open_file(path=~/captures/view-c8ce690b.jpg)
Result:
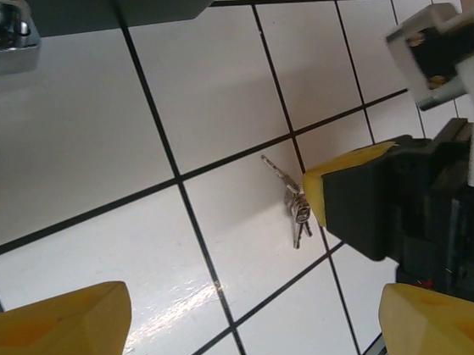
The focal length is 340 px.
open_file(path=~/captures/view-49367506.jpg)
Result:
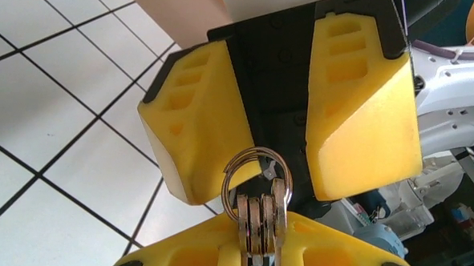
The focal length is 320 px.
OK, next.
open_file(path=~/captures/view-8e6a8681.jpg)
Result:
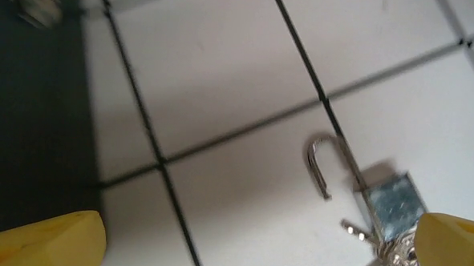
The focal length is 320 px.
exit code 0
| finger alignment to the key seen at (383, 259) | 68 millimetres to the right, then 75 millimetres down. |
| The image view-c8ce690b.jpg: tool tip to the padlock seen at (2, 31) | 133 millimetres. |
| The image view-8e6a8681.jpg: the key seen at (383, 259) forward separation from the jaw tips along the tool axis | 49 millimetres. |
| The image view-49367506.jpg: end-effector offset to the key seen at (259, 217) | 0 millimetres to the left, then 21 millimetres up, then 17 millimetres back. |
